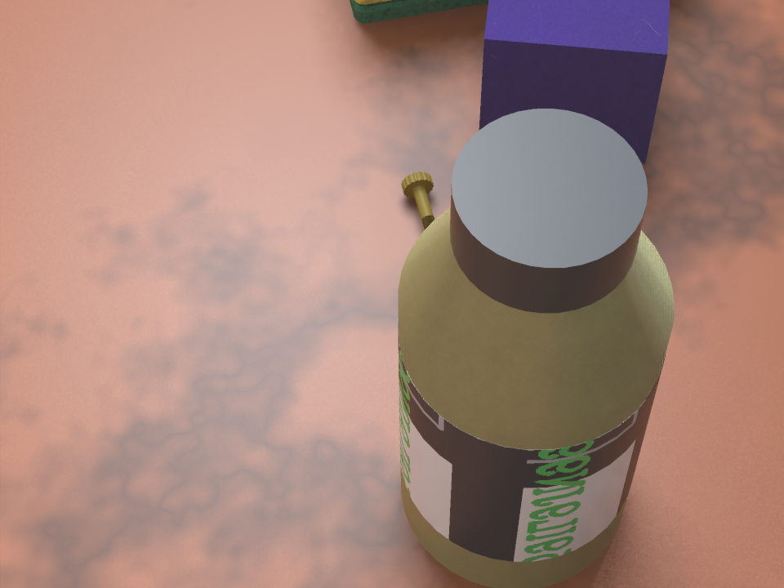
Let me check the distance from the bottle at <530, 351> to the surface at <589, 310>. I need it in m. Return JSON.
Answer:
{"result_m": 0.011}
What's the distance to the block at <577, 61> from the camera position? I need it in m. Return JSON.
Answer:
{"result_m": 0.355}
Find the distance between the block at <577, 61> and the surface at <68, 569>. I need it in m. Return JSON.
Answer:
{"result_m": 0.153}
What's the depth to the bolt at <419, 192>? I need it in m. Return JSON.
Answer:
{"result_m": 0.373}
